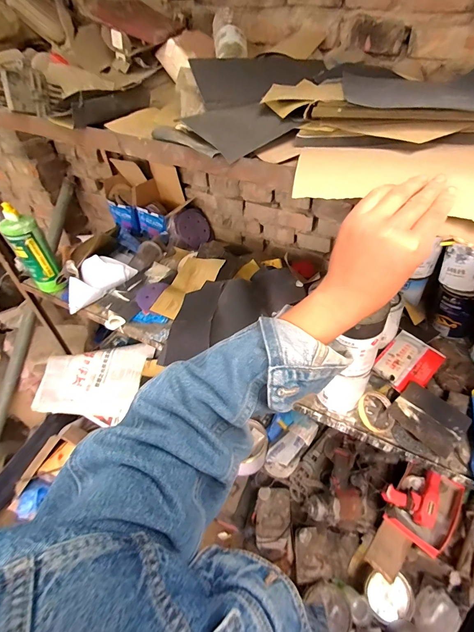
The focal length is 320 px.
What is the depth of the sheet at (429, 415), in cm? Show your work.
Edge pixels: (397, 397), (467, 443)
Physical span ≈ 17.7 cm
Apparent span = √((467 - 397)² + (443 - 397)²) = 84 px
Depth = focal length · physical span / apparent span = 320 · 17.7 / 84 = 67.4 cm
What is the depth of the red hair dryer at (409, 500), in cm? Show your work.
Edge pixels: (381, 495), (439, 495)
Physical span ≈ 16.9 cm
Apparent span = 439 - 381 = 58 px
Depth = focal length · physical span / apparent span = 320 · 16.9 / 58 = 93.2 cm
